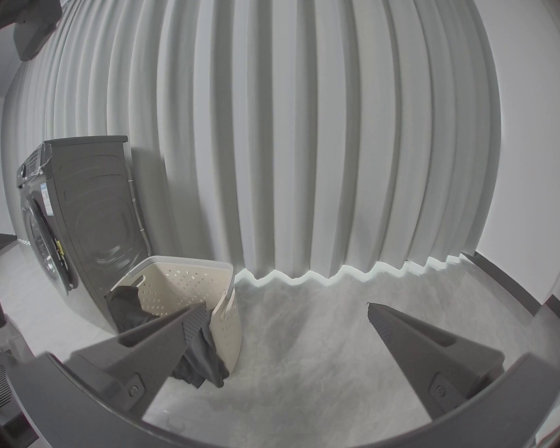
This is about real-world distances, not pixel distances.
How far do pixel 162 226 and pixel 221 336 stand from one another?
776 mm

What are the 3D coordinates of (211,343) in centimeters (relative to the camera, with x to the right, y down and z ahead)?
(-15.5, 27.1, 33.8)

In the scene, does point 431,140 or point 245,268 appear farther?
point 245,268

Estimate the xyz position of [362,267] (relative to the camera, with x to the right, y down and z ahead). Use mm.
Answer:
(493, 262, 980)

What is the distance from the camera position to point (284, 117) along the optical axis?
70.2 cm

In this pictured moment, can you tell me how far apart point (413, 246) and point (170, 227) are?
150.3cm

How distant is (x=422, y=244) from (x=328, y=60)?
115.9cm

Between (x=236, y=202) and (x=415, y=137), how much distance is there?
3.265 feet

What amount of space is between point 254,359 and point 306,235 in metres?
0.619

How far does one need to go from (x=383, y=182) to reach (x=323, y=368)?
849 mm

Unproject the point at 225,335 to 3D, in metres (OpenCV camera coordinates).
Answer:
(-0.159, 0.327, 0.454)

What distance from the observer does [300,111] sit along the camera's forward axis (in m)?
0.668

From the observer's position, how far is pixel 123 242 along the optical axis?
25.10 inches

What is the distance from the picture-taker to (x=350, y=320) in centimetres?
71.8

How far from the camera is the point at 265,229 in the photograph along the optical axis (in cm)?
90.3

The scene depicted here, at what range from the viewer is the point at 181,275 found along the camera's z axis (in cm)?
61.2

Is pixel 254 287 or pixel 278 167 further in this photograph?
pixel 254 287

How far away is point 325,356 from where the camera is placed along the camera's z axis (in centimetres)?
56.8

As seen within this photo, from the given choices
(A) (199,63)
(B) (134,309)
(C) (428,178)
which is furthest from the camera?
(C) (428,178)

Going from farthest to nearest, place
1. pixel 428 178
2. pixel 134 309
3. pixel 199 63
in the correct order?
pixel 428 178
pixel 199 63
pixel 134 309

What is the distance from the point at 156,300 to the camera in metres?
0.593

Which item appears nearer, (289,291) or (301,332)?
(301,332)

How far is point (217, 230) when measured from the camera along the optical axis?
2.942 feet
